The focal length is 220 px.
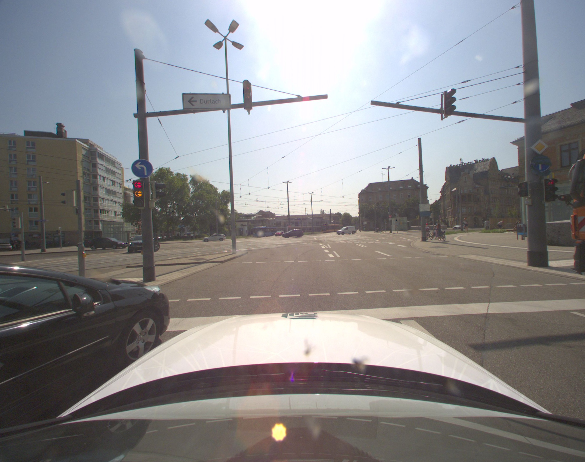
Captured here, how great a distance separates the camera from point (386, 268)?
8533 millimetres

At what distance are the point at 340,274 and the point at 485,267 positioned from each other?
5.70m

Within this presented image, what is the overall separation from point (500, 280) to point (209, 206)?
68638 millimetres

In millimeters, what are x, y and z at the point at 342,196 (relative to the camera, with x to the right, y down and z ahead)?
(6027, -4320, 29008)

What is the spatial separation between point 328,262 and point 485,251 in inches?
375

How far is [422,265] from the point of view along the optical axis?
9159mm

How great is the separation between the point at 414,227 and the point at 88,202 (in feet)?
288

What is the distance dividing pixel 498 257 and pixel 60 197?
70.2 metres

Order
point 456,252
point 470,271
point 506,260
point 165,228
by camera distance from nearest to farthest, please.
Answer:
1. point 470,271
2. point 506,260
3. point 456,252
4. point 165,228

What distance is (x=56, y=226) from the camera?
46.3 meters

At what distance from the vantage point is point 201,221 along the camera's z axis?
6501 cm

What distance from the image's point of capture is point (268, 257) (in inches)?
505

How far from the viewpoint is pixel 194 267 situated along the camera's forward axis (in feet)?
31.2

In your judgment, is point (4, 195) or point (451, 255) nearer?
point (451, 255)

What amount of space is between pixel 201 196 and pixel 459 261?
221ft

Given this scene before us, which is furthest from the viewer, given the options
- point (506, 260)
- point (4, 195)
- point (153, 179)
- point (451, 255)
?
point (4, 195)

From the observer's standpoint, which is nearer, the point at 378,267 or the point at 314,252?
the point at 378,267

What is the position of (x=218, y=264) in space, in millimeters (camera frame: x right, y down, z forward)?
(-3736, 1612, 10423)

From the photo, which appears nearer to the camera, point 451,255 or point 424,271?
point 424,271

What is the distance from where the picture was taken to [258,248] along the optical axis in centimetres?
1938

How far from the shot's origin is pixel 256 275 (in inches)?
299

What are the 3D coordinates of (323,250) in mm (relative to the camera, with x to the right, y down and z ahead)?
(2045, 1540, 16711)

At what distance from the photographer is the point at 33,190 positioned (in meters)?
45.6
